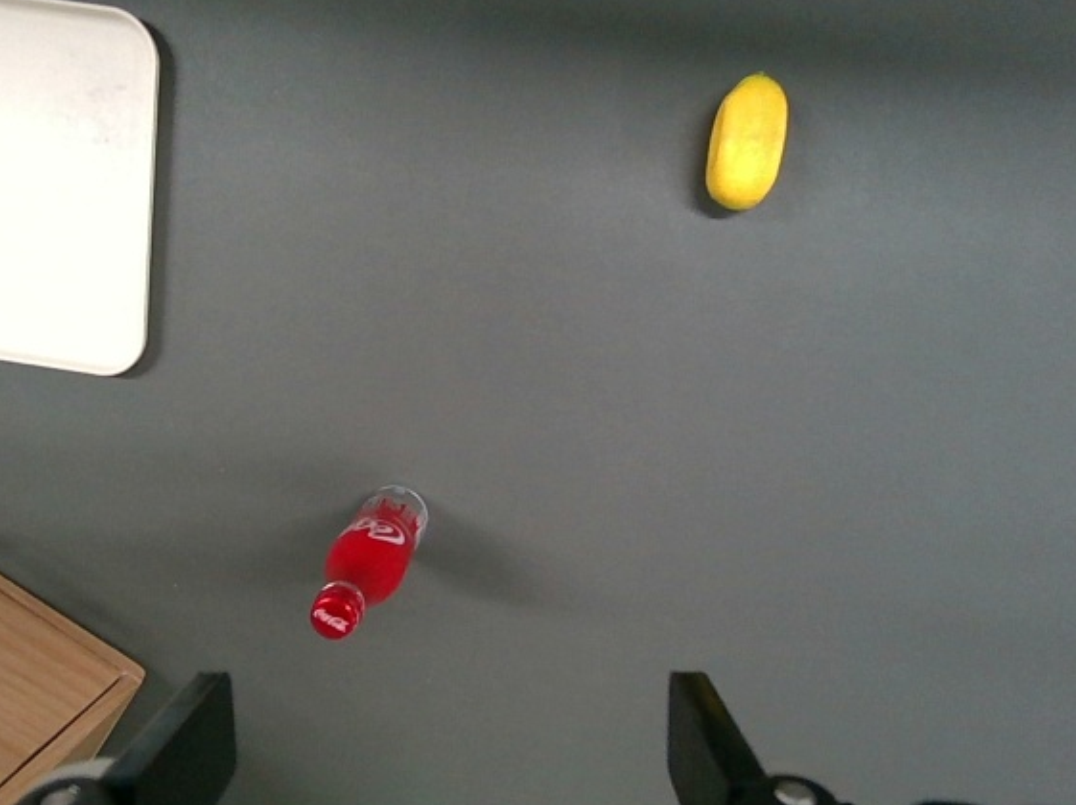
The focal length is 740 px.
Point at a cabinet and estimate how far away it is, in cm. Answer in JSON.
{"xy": [0, 692], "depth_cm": 54.1}
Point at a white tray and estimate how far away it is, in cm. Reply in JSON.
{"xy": [0, 184], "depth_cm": 56.8}
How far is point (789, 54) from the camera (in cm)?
52.7
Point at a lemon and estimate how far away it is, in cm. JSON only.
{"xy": [747, 140], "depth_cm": 49.6}
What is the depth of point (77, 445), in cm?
61.1
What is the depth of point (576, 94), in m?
0.538
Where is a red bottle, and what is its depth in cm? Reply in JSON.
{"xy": [369, 558], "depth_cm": 47.8}
